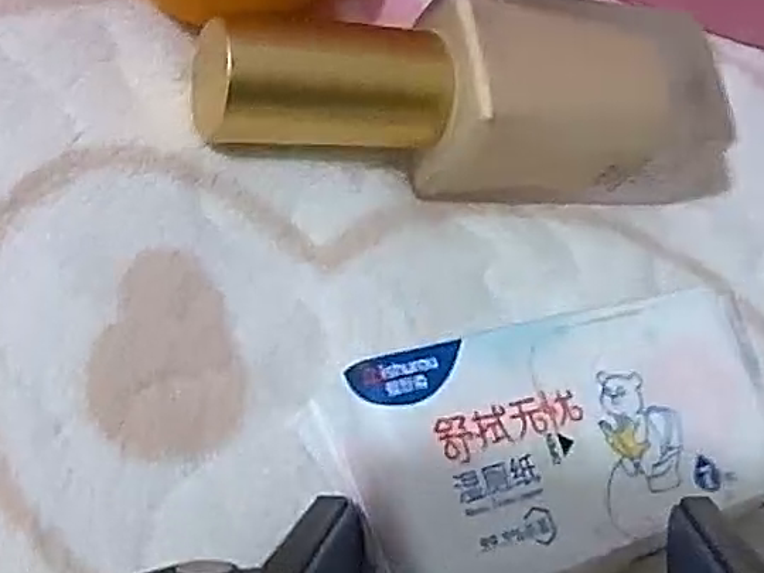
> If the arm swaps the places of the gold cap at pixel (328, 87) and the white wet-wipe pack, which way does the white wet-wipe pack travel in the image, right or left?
Left
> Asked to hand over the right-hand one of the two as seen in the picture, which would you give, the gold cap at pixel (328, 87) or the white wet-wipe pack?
The white wet-wipe pack
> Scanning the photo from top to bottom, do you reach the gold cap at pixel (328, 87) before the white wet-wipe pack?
Yes
